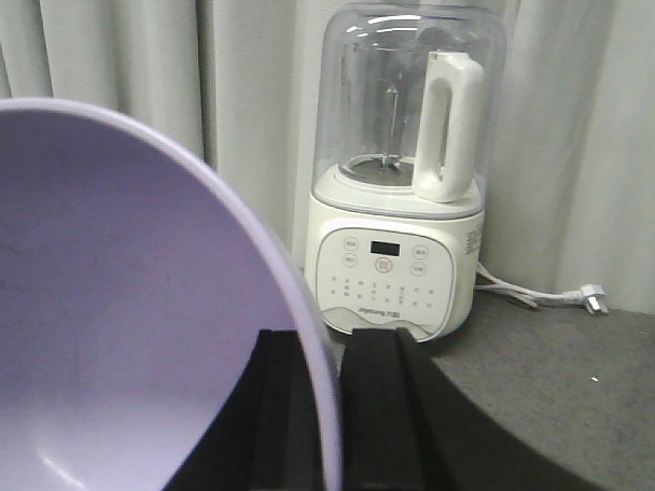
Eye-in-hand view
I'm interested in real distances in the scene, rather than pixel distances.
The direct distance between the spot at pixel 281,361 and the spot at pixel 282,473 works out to 2.8 cm.
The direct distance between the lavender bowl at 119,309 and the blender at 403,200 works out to 44.0 cm.
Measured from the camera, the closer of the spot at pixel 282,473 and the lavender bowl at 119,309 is the spot at pixel 282,473.
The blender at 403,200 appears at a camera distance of 56.6 cm.
